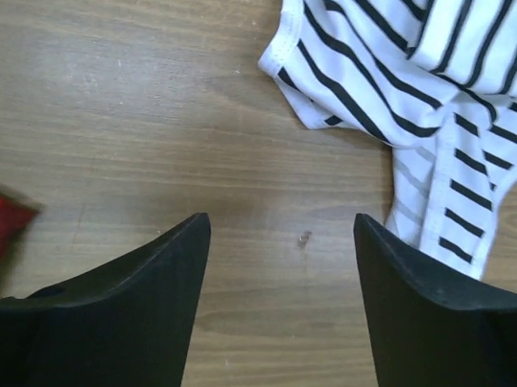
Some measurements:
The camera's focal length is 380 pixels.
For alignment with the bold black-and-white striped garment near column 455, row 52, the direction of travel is right.
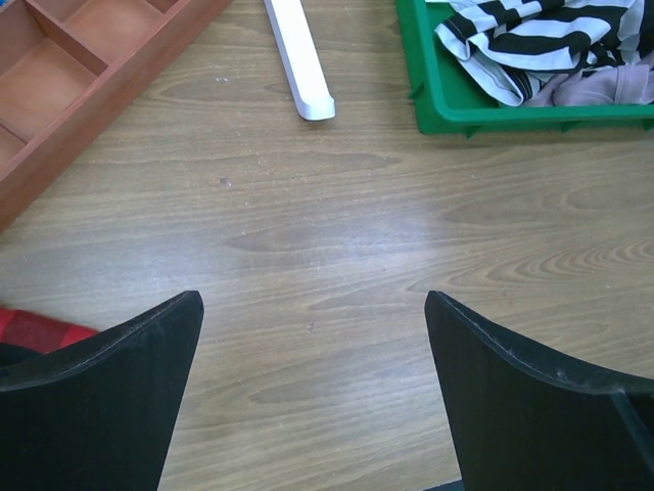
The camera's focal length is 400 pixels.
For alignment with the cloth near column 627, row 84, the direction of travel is right.
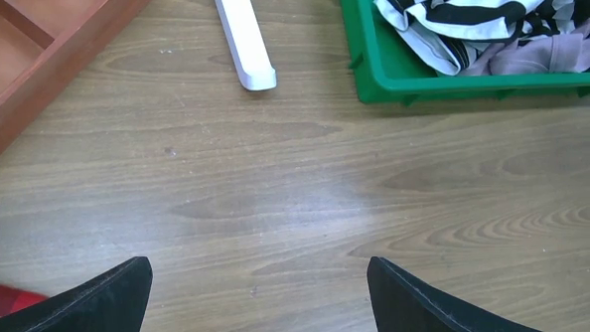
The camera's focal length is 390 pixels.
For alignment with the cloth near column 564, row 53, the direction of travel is right.
